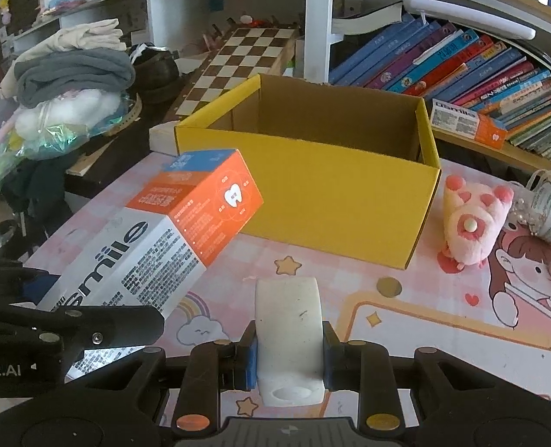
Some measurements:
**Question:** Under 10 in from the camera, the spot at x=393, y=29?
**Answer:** no

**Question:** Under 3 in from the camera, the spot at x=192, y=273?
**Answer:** no

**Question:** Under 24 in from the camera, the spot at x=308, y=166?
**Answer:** yes

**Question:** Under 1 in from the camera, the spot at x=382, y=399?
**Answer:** no

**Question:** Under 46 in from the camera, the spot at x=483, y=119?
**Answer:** yes

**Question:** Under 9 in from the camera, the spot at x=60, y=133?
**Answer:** no

